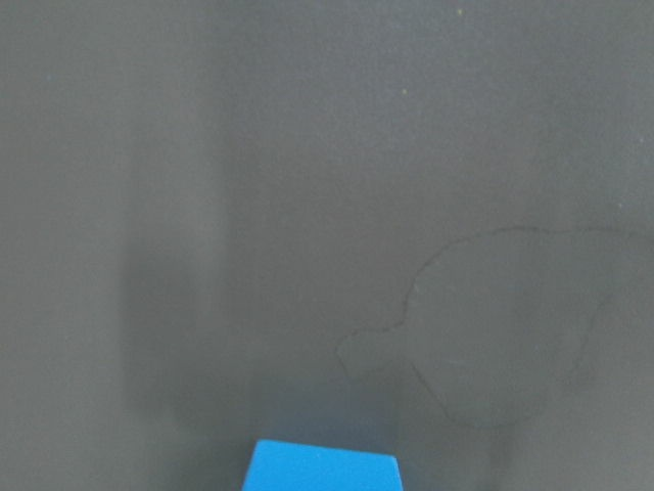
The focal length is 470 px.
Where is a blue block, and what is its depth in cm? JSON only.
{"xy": [282, 465], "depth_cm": 15.3}
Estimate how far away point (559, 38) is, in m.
0.145
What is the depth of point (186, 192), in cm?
15.4
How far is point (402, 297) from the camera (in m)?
0.158
